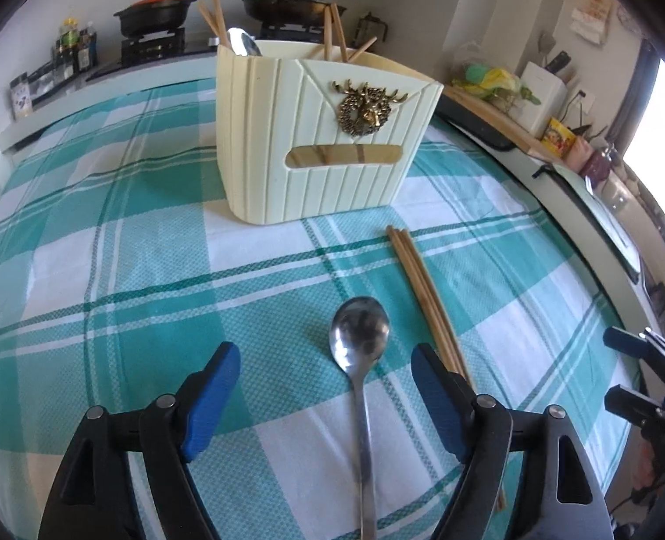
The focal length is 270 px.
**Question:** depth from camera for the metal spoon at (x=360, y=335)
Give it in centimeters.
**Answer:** approx. 14.0 centimeters

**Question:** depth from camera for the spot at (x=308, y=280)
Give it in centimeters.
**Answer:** approx. 17.7 centimeters

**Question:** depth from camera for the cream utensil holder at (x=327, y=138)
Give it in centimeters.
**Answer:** approx. 16.1 centimeters

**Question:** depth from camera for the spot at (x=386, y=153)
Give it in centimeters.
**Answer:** approx. 19.2 centimeters

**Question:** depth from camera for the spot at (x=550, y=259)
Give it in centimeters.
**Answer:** approx. 27.7 centimeters

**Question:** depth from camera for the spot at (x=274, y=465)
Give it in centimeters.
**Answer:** approx. 10.6 centimeters

